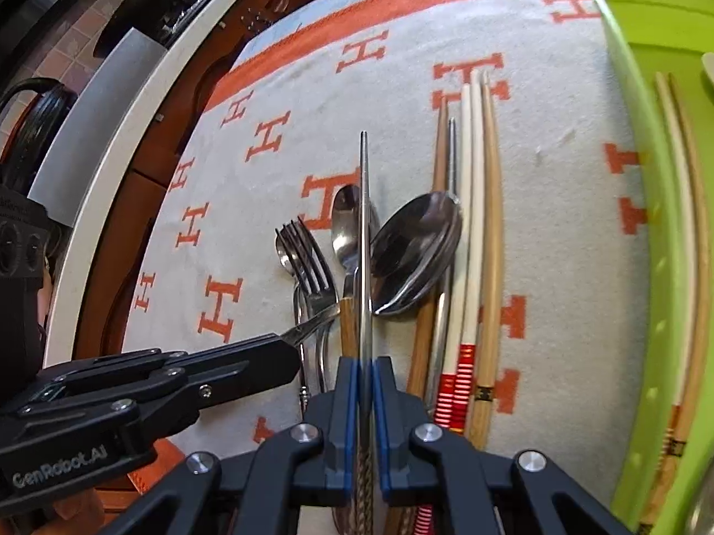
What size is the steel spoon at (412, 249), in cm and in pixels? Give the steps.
Real size ~ 5.4 cm
Opposite edges: (372, 302), (454, 196)
Size in pixels = sqrt((454 - 372)**2 + (302 - 196)**2) = 134 px
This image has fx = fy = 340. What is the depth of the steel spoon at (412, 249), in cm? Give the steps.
Distance from the camera = focal length * real size / size in pixels = 340 * 5.4 / 134 = 13.7 cm
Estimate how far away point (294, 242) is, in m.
0.19
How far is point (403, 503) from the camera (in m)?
0.07
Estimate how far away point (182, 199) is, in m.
0.34
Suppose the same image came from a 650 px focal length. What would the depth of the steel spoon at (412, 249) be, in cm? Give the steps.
Distance from the camera = focal length * real size / size in pixels = 650 * 5.4 / 134 = 26.2 cm
